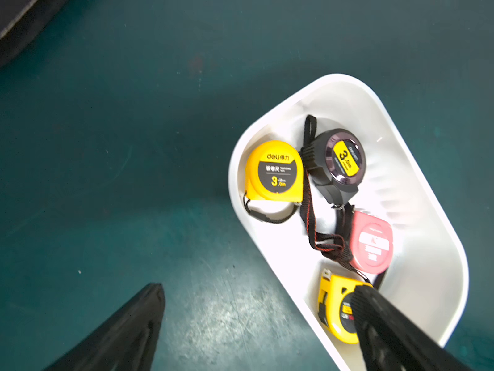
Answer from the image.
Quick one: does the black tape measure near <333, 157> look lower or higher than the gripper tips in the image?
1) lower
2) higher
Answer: 2
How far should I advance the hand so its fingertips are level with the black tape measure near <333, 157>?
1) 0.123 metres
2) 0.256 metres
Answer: 1
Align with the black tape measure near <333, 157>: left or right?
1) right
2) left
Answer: 1
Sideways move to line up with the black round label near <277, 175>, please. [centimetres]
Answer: 1.6 centimetres to the right.
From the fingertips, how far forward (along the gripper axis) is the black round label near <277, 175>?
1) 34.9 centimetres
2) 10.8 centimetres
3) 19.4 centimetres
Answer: 2
